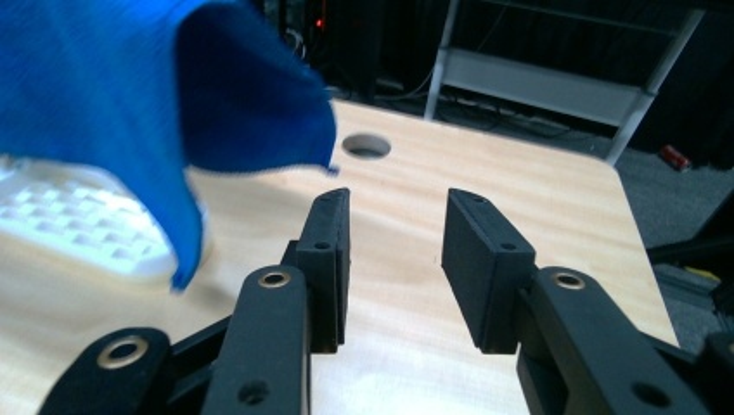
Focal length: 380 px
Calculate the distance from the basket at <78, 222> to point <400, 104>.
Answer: 1.809 m
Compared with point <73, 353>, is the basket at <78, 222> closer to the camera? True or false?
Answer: false
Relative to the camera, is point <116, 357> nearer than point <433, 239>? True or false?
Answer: true
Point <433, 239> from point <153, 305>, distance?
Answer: 0.192 m
